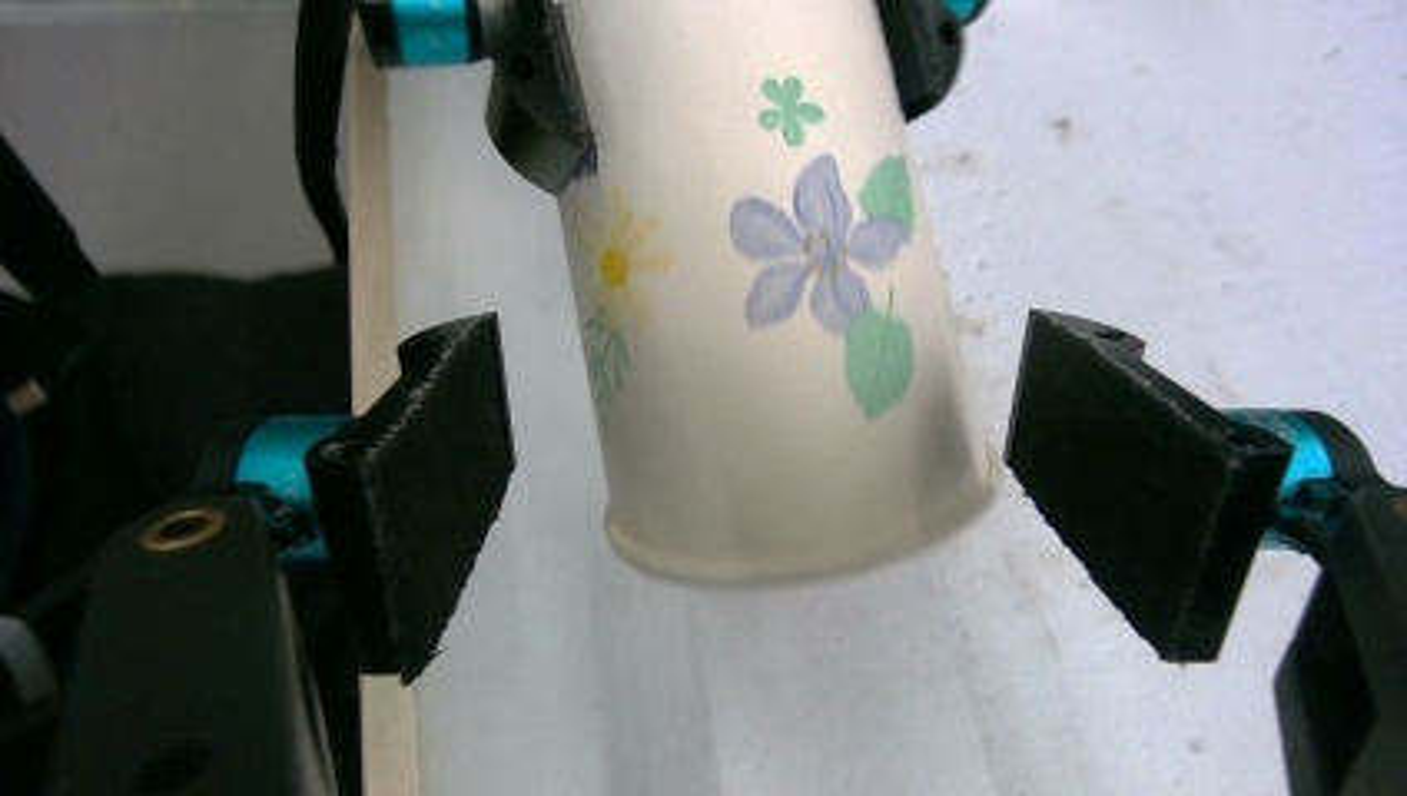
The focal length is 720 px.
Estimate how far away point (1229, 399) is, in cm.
23.6
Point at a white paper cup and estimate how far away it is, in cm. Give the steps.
Pixel: (798, 459)
Endpoints: (578, 305), (936, 252)
Size in pixels = √((936 - 578)² + (305 - 252)²) = 362 px
Physical size ≈ 6.4 cm
Depth = focal length · physical size / size in pixels = 720 · 6.4 / 362 = 12.7 cm
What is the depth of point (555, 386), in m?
0.217
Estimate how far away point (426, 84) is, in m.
0.269
